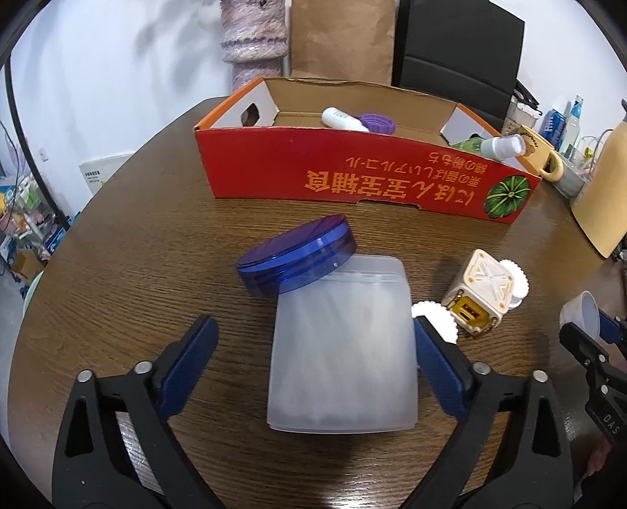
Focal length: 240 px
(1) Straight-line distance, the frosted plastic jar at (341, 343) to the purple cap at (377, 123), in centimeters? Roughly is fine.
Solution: 30 cm.
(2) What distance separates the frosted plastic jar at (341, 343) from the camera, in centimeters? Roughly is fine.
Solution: 9 cm.
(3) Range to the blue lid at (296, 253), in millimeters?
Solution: 102 mm.
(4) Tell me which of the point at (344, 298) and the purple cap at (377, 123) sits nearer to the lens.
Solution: The point at (344, 298).
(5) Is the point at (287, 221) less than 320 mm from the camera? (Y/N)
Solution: Y.
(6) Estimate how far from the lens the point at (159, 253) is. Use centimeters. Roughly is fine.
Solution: 16 cm.
